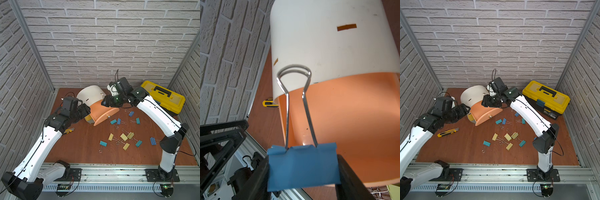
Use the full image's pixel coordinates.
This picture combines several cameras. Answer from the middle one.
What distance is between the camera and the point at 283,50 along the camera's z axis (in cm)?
16.4

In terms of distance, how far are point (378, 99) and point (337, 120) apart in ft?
0.218

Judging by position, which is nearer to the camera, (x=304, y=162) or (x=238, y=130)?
(x=304, y=162)

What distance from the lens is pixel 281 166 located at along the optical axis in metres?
0.079

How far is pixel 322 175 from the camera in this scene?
0.077 meters

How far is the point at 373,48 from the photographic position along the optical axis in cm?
12.4

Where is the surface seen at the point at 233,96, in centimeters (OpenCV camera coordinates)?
(-34.2, -1.8, 59.4)

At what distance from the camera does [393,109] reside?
5.77 inches

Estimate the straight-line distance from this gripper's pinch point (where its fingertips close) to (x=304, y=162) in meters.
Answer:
0.018

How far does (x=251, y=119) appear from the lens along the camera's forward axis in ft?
1.936

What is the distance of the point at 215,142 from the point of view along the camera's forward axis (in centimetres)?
15.4

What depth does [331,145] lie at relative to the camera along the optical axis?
0.277 feet

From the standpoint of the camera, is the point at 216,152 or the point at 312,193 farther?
the point at 312,193

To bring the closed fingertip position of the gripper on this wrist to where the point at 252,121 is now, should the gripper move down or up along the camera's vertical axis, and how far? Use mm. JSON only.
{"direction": "down", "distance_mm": 52}

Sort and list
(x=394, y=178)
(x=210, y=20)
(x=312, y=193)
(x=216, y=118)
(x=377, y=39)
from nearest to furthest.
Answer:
(x=394, y=178)
(x=377, y=39)
(x=312, y=193)
(x=210, y=20)
(x=216, y=118)

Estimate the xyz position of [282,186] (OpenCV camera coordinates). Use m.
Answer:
(-0.011, 0.053, 0.075)

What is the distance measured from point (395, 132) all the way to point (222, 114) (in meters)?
0.677

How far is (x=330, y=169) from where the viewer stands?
0.079 metres

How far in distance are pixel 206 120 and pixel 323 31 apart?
2.057 feet

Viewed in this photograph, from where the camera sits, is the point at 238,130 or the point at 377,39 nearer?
the point at 377,39

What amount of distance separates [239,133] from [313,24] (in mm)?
172

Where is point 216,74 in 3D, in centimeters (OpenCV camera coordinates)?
(-36.2, -10.2, 50.3)

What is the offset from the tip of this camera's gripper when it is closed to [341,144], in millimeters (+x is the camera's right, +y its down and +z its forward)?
(61, 18, 82)

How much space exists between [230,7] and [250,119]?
465 millimetres

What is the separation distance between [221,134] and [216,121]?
514 mm

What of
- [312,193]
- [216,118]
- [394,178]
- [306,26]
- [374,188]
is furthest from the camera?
[216,118]

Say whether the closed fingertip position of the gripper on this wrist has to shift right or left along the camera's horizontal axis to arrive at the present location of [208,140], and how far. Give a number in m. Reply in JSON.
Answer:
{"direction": "left", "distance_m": 0.125}
